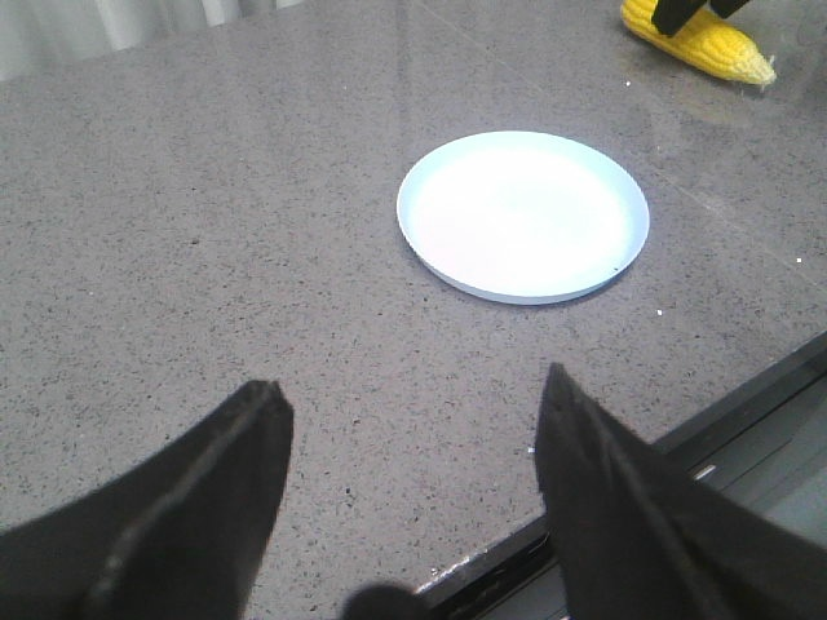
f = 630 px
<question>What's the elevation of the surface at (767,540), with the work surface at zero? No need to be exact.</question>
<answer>25cm.</answer>
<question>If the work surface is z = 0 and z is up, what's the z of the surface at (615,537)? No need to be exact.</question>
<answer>24cm.</answer>
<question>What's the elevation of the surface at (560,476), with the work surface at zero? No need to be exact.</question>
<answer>22cm.</answer>
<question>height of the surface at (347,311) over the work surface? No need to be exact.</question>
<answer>0cm.</answer>
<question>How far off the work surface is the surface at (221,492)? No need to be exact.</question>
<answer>24cm.</answer>
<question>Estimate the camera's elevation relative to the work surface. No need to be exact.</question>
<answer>32cm.</answer>
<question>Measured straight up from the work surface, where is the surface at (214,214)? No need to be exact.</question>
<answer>0cm.</answer>
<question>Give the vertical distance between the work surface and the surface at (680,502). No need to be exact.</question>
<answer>25cm.</answer>
